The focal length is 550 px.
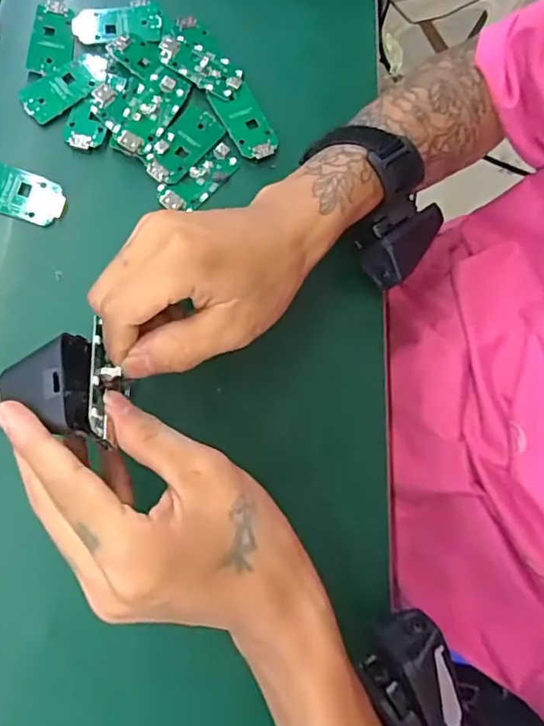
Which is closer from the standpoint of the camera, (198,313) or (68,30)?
(198,313)

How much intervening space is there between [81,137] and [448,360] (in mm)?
301

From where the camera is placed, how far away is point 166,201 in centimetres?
34.4

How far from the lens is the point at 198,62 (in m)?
0.356

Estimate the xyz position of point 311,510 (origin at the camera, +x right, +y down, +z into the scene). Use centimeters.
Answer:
(1.7, 7.6, 35.3)

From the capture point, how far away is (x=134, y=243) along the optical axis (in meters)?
0.258

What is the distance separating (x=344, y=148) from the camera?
1.055 feet

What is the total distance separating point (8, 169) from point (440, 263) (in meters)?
0.355

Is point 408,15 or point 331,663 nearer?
point 331,663

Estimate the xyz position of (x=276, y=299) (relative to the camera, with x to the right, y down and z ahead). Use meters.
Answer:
(0.000, -0.034, 0.281)

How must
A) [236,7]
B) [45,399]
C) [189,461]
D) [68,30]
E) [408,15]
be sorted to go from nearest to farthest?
[45,399], [189,461], [68,30], [236,7], [408,15]

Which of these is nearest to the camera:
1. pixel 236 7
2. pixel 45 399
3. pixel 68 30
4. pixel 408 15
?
pixel 45 399

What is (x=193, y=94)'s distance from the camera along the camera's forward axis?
35.4cm

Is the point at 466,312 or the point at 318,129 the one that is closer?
the point at 318,129

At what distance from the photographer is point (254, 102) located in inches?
14.53

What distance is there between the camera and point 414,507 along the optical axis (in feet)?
1.482

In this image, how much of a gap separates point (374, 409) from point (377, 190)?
0.140 metres

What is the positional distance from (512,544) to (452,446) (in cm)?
6.3

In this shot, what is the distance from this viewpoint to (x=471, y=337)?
1.413 ft

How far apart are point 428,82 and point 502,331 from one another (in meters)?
0.182

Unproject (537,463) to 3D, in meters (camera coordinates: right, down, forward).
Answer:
(0.153, 0.050, 0.398)

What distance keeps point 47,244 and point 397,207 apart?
220mm

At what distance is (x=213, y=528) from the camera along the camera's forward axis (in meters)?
0.246
